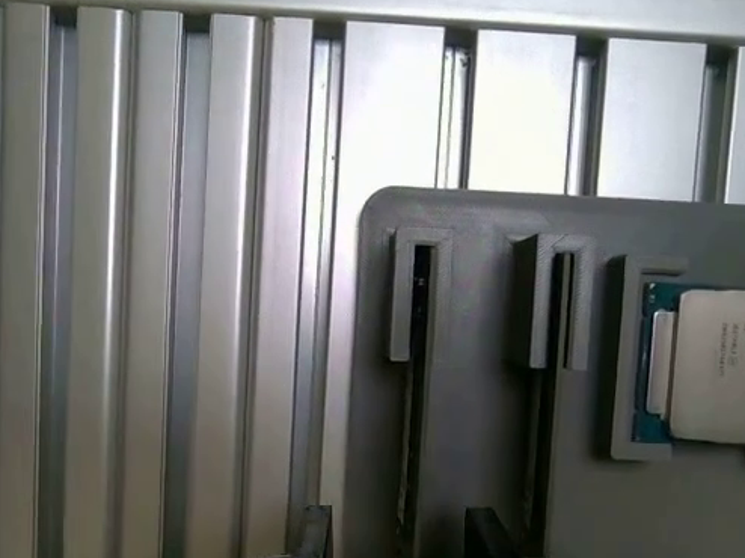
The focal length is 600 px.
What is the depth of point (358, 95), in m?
0.178
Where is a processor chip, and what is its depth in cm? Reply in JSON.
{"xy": [742, 341], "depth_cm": 16.1}
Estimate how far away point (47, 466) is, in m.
0.186
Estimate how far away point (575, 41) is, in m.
0.178
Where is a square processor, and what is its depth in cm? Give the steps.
Pixel: (730, 371)
Endpoints: (729, 441), (736, 289)
Apparent span = √((736 - 729)² + (441 - 289)²) = 152 px
Real span ≈ 4.2 cm
Depth = focal length · real span / apparent span = 600 · 4.2 / 152 = 16.6 cm
